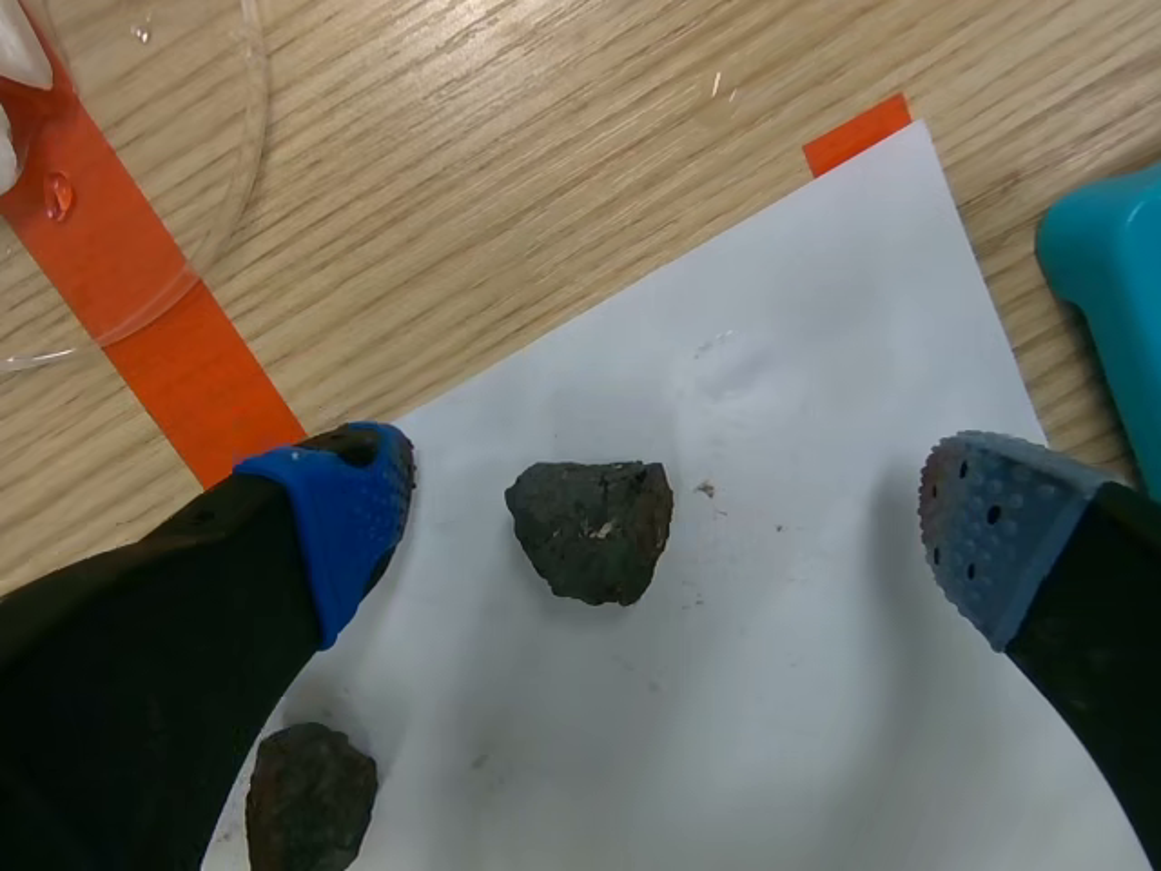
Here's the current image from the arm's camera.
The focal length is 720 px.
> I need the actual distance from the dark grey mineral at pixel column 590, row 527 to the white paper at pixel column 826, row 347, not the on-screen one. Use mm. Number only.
53
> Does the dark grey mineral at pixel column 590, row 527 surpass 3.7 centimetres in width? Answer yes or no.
No
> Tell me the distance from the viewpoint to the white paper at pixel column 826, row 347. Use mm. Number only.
124
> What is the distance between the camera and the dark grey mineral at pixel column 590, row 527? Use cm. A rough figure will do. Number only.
11
